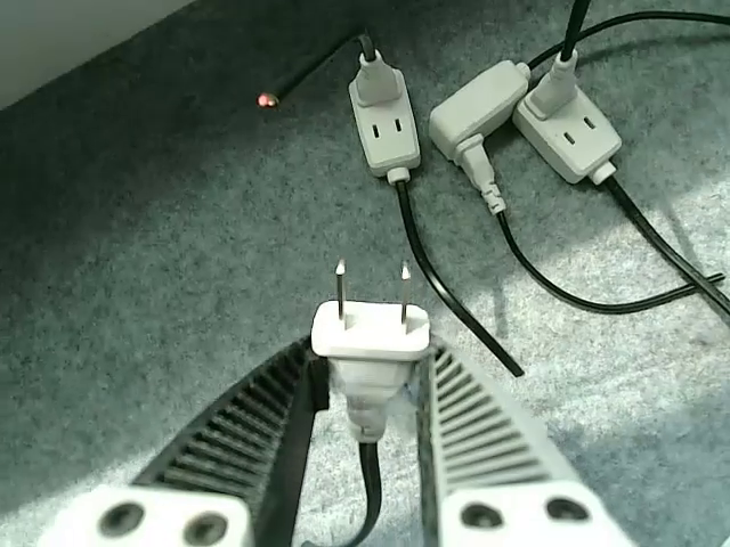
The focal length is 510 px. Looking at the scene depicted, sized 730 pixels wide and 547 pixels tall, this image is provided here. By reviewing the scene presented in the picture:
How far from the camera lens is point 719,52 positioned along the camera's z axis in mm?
267

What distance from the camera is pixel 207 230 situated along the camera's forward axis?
0.295 metres

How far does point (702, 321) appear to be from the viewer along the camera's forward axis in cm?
25.1

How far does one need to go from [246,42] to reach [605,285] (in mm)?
244

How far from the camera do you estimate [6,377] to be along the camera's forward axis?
301 millimetres

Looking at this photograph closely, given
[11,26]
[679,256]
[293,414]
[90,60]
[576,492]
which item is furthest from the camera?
[90,60]

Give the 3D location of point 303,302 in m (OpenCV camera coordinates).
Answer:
(-0.034, 0.016, 0.281)

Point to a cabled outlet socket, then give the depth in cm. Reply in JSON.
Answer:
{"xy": [384, 123], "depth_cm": 27.1}

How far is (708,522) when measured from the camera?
237 millimetres

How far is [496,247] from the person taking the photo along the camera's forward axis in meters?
0.270

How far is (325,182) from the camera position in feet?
0.947

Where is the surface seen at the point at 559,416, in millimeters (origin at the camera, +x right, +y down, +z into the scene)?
(95, 70, 253)

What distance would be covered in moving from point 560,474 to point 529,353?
0.186 metres

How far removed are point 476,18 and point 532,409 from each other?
8.39 inches

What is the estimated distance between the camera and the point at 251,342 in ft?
0.925

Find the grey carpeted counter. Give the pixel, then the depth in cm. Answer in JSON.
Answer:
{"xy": [171, 228], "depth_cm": 29.9}

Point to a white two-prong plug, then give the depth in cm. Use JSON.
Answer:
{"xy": [370, 333], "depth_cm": 11.8}

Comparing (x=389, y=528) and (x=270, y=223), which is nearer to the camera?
(x=389, y=528)

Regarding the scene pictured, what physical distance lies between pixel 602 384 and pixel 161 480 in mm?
227

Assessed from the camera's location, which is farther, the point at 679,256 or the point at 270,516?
the point at 679,256
